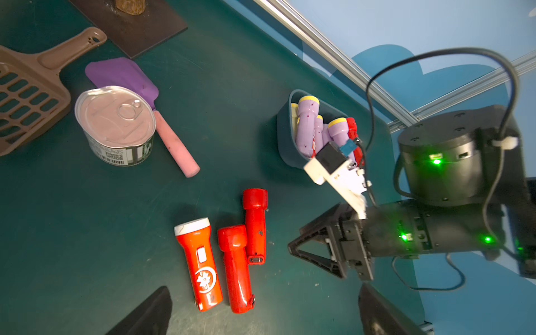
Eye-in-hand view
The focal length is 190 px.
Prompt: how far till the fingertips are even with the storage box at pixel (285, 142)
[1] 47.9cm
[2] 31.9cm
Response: [2] 31.9cm

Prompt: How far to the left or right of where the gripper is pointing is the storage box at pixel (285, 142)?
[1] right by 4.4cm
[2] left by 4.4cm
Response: [1] right by 4.4cm

